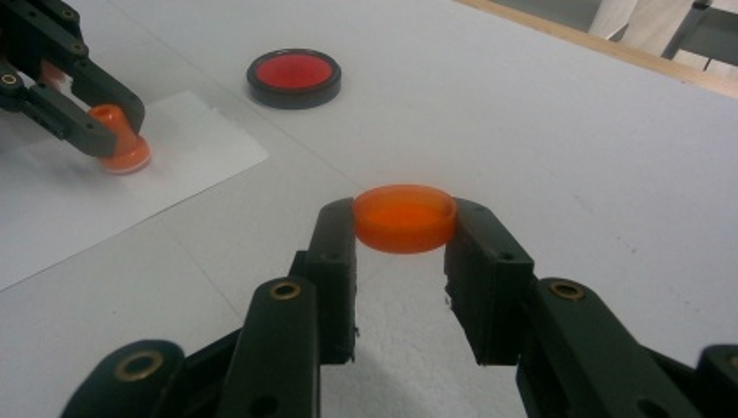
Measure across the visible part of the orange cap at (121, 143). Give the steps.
Actual size ≈ 3.6 cm
Edge pixels: (112, 104), (128, 172)
Size in pixels = sqrt((128 - 112)^2 + (172 - 104)^2) = 70 px
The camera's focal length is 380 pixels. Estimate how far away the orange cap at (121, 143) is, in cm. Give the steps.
Distance = focal length * actual size / size in pixels = 380 * 3.6 / 70 = 19.5 cm
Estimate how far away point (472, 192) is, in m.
0.216
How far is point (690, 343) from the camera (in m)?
0.157
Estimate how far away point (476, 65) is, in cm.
32.4
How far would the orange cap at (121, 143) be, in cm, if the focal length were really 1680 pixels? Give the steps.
Distance = focal length * actual size / size in pixels = 1680 * 3.6 / 70 = 86.4 cm
